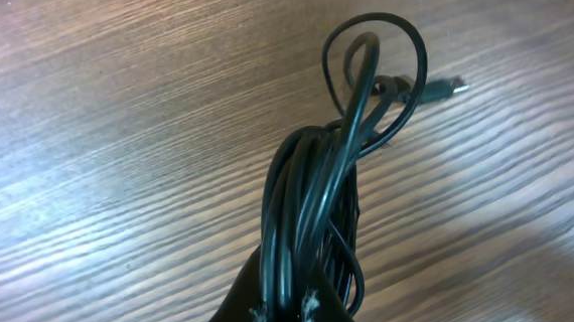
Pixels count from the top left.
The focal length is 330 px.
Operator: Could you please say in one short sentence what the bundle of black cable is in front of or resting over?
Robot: The bundle of black cable is over a brown wood-grain surface.
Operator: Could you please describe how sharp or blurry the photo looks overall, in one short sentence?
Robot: The photo looks somewhat soft and slightly blurry overall.
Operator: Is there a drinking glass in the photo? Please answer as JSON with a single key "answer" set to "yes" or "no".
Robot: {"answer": "no"}
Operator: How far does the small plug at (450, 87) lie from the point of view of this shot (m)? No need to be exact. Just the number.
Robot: 0.24
